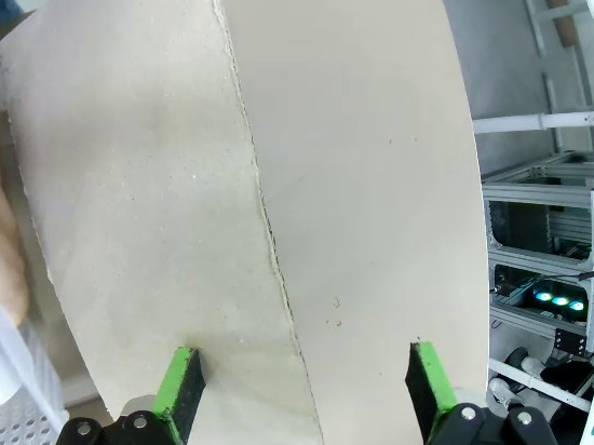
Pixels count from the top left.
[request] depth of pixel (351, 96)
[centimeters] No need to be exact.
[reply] Estimated at 34cm.
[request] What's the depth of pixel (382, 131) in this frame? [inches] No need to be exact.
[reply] 14in, roughly.
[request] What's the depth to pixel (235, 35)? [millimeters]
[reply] That's 290mm.
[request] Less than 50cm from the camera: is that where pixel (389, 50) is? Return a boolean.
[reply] true
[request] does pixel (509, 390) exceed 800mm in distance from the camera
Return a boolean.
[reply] true
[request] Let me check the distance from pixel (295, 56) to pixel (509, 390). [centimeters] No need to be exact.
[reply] Around 194cm.
